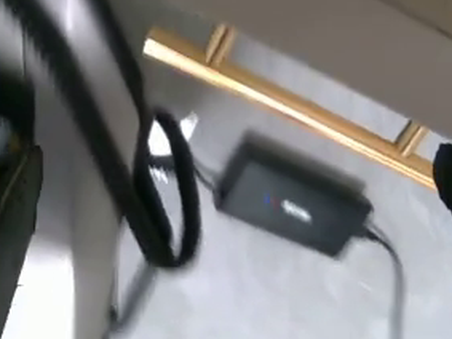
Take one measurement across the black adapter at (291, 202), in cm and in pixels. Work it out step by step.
Physical span: about 13.0 cm
Endpoints: (278, 236), (309, 160)
Span in pixels = sqrt((309 - 278)^2 + (236 - 160)^2) = 82 px
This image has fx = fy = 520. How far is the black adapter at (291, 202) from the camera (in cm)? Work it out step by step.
Depth = focal length * physical span / span in pixels = 520 * 13.0 / 82 = 82.4 cm
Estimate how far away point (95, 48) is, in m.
0.40
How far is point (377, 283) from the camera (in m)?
0.88
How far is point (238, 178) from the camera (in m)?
0.75
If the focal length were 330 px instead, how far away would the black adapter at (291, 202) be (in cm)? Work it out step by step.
Depth = focal length * physical span / span in pixels = 330 * 13.0 / 82 = 52.3 cm
